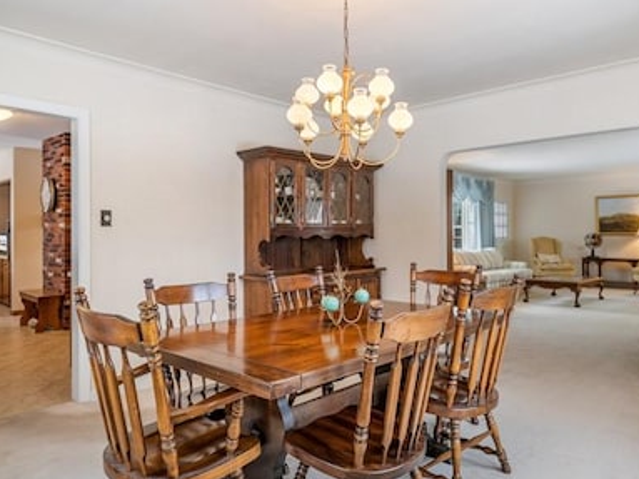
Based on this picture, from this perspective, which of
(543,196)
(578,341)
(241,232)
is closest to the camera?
(241,232)

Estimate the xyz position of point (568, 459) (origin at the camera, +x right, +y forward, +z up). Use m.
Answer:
(1.28, 2.65, -1.14)

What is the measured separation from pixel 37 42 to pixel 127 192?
1.14 metres

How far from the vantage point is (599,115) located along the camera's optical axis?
13.0 feet

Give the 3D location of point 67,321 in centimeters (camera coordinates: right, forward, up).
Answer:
(-306, 616, -99)

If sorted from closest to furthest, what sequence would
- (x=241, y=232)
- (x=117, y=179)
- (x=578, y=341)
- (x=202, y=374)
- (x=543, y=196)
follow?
(x=202, y=374) → (x=117, y=179) → (x=241, y=232) → (x=578, y=341) → (x=543, y=196)

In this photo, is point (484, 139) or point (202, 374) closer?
point (202, 374)

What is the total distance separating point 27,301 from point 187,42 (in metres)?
4.46

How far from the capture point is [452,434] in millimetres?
2270

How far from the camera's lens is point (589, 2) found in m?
2.80

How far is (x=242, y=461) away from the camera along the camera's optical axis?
68.1 inches

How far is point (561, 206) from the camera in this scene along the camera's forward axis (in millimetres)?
11639

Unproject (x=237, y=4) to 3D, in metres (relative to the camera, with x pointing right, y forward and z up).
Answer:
(-0.45, 2.79, 1.30)

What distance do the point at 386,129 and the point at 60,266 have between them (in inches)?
171

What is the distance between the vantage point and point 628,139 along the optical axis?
688 cm

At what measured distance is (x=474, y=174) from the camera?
35.4 feet

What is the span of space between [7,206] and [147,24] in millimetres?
7759

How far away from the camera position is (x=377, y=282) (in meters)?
5.34

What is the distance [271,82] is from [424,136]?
5.49 ft

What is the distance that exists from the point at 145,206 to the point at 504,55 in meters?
2.88

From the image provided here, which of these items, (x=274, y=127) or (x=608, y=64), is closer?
(x=608, y=64)

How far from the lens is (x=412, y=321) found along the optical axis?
164 centimetres

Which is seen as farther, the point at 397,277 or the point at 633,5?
the point at 397,277
